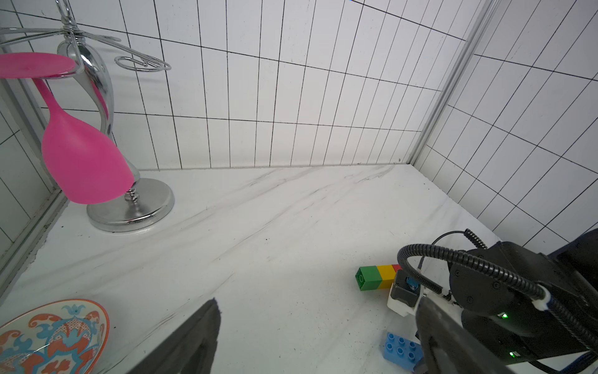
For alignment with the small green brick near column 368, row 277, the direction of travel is right.
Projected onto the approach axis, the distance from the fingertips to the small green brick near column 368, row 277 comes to 23.0 cm.
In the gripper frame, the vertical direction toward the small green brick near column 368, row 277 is down.
